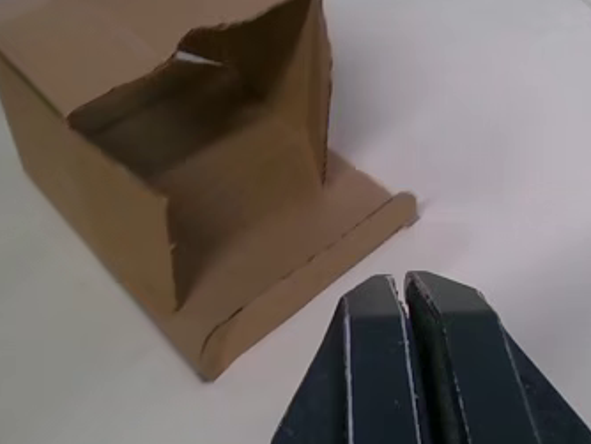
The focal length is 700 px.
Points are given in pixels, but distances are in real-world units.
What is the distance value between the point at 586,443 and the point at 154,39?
8.28 inches

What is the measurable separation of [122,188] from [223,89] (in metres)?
0.106

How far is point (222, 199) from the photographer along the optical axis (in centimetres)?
27.5

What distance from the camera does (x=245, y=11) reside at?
247 millimetres

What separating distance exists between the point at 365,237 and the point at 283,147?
0.058 metres

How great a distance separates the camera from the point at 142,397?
0.228 metres

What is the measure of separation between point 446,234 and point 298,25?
0.315 feet

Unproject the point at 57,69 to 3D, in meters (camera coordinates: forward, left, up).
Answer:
(0.237, 0.078, 0.050)

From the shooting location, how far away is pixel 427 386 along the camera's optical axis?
0.235ft

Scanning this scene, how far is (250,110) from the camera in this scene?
30.4 cm

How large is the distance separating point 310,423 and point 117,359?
7.25 inches

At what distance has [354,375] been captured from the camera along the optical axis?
0.224ft

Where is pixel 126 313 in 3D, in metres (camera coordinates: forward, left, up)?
(0.250, 0.059, -0.033)

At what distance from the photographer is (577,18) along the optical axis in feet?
1.098

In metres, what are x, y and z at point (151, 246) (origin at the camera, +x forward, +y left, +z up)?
(0.228, 0.046, -0.008)

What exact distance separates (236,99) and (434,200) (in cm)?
9.9

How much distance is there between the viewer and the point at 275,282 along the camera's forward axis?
0.246 meters

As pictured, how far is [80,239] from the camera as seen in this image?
0.902ft
